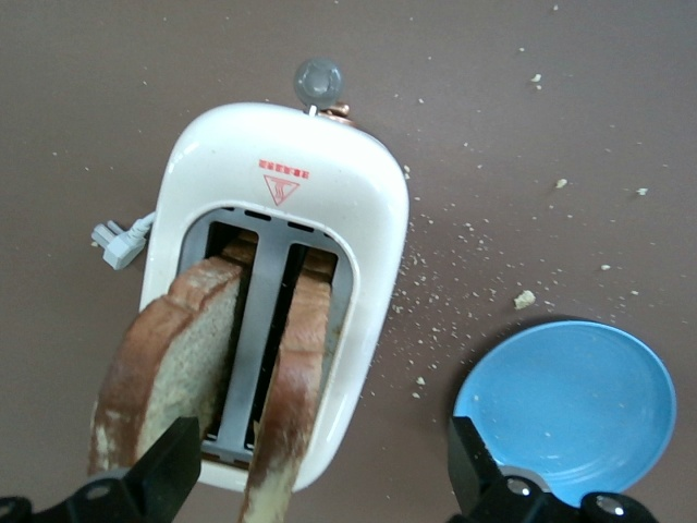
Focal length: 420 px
The surface at <198, 22> appears at a camera distance of 327 mm.
The camera depth at the surface at <455, 337> is 390 mm.
The camera's distance to the surface at <125, 146> is greater than its distance to the surface at <235, 420> by 112 mm.
A straight line from the surface at <198, 22> to the surface at <455, 337> would be 341 mm long.
The distance from the camera to the surface at <443, 231> is 365 mm.
From the viewpoint of this photo, the surface at <356, 241> is 206 mm away.
